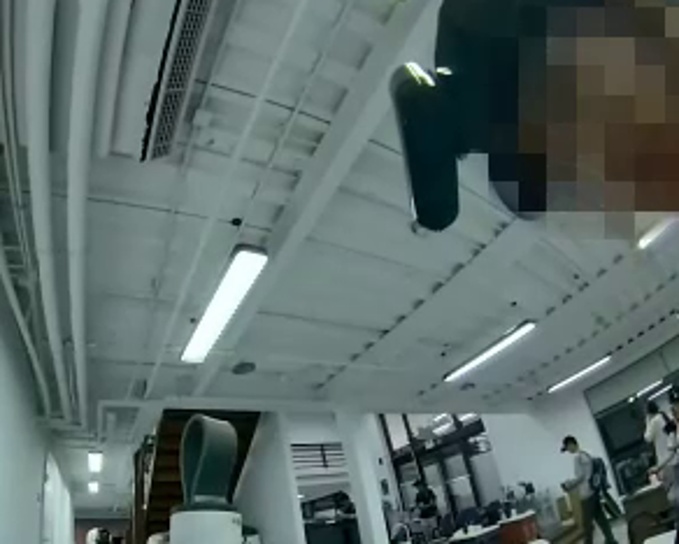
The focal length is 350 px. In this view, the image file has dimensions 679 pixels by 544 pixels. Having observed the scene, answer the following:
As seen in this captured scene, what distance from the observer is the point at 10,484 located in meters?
1.405

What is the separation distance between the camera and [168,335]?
2.515 m

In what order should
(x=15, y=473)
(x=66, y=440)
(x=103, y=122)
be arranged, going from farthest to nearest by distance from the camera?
(x=66, y=440), (x=15, y=473), (x=103, y=122)

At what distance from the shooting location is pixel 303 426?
4084 millimetres

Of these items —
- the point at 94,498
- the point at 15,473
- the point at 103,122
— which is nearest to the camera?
the point at 103,122

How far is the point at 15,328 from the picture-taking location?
1.810 metres

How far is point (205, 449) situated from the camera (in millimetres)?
94

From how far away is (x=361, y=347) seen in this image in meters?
3.861

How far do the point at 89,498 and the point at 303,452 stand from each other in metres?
3.199

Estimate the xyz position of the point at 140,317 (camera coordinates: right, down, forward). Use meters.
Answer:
(-1.504, 0.294, 2.412)

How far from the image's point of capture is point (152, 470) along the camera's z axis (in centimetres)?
346.2

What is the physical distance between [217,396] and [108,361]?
1.341m

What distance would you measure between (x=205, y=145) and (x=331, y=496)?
392.6 centimetres

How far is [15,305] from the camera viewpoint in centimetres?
141.6

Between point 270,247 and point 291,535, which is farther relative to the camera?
point 291,535

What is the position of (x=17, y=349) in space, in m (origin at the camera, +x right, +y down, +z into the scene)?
(-2.337, 0.448, 1.844)

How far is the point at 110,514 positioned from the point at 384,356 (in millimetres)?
4416

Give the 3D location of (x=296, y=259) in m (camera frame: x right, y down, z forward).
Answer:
(-0.294, -0.094, 2.536)

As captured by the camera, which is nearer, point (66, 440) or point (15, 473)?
point (15, 473)

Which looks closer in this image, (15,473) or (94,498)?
(15,473)

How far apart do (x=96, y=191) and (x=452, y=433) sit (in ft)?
18.206

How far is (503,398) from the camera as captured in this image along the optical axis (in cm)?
510.0

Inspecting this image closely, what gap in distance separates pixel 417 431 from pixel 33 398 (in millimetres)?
5123
